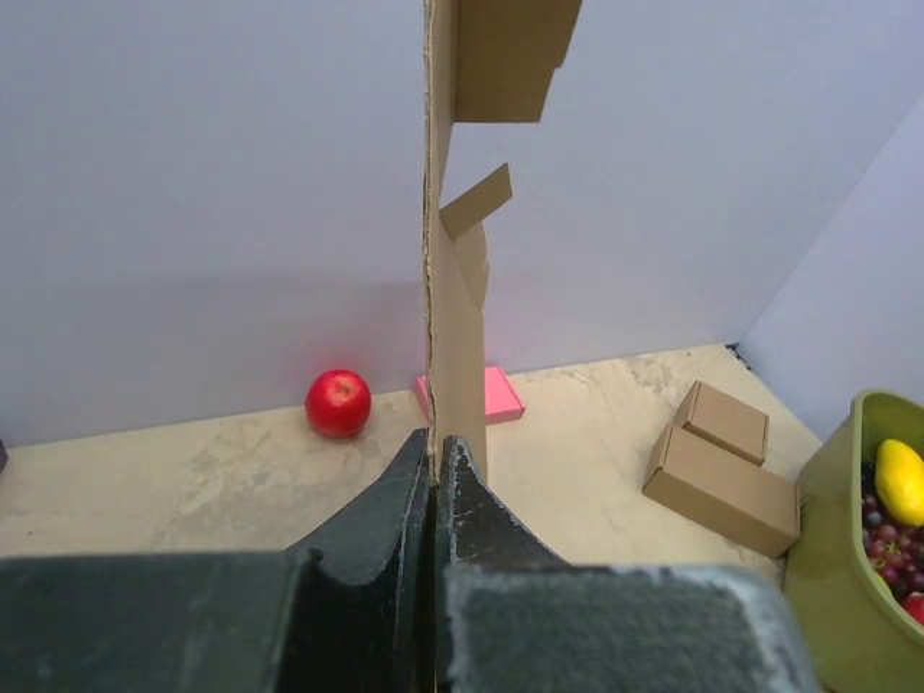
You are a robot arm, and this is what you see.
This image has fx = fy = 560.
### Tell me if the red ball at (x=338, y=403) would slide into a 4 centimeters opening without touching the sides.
no

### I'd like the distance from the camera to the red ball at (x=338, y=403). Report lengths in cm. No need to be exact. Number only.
64

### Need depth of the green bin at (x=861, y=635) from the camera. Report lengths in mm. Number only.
519

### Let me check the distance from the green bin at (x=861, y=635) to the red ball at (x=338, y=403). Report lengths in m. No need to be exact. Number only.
0.57

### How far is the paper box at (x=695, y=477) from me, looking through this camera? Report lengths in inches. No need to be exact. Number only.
28

